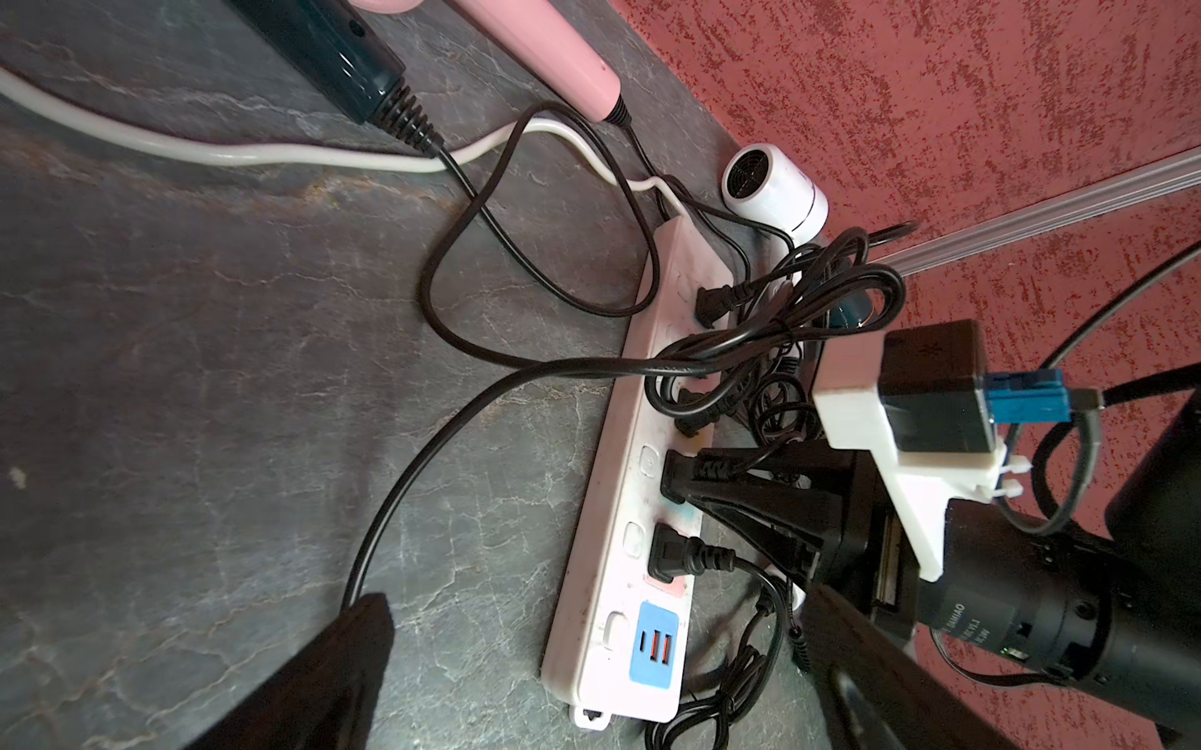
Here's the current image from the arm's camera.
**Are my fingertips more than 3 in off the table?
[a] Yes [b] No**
[a]

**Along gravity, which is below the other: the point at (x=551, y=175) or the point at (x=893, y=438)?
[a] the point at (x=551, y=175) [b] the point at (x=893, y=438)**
[a]

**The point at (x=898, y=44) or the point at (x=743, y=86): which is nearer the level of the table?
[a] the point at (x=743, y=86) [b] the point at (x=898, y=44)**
[a]

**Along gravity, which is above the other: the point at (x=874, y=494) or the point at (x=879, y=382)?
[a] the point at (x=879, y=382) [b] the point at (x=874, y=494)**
[a]

